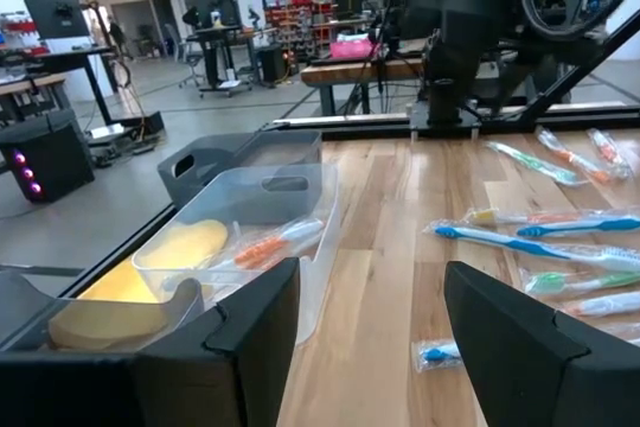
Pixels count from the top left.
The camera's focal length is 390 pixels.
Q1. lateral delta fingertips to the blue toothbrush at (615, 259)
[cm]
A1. 22.6 centimeters right

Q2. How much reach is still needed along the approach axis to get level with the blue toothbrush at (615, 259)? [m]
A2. 0.201 meters

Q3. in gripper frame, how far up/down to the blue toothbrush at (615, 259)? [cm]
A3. 9.1 centimeters down

